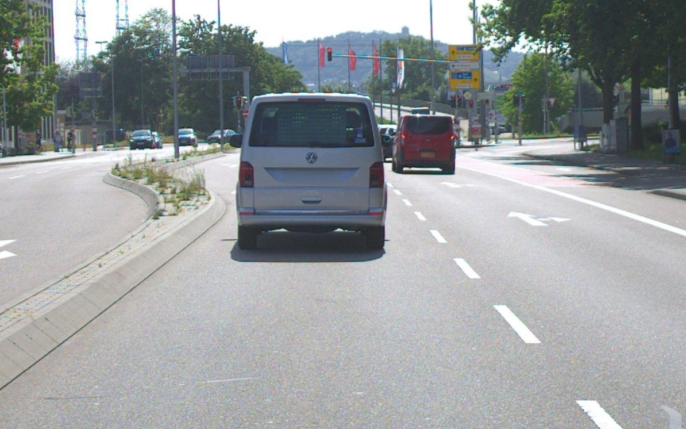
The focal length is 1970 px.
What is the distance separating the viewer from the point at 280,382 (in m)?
12.0

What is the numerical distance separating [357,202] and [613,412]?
494 inches

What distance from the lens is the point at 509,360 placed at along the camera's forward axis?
13.1m

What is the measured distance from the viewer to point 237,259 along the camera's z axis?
2292 cm

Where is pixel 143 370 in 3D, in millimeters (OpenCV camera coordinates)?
(-1277, 988, 12614)

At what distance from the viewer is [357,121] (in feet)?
77.0

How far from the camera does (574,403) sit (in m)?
11.1

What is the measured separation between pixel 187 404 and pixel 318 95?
1268cm

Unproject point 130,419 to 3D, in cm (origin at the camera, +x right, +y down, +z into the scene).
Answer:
(-113, 108, 1049)

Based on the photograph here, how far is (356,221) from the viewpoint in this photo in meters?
23.3

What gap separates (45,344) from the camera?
43.3ft

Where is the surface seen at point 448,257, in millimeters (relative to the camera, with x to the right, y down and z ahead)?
(1250, 505, 23381)

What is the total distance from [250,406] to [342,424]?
828 millimetres

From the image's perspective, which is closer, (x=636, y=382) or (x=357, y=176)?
(x=636, y=382)

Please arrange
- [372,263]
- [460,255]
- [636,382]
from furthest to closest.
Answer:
[460,255]
[372,263]
[636,382]

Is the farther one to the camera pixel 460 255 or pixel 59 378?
pixel 460 255

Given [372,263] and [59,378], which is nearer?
[59,378]

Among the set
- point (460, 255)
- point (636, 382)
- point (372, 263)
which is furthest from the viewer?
point (460, 255)

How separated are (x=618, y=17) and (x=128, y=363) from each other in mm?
56305

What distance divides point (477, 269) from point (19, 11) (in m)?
60.0

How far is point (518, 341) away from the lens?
566 inches

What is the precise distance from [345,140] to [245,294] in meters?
5.55

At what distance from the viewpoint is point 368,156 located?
23.4 metres
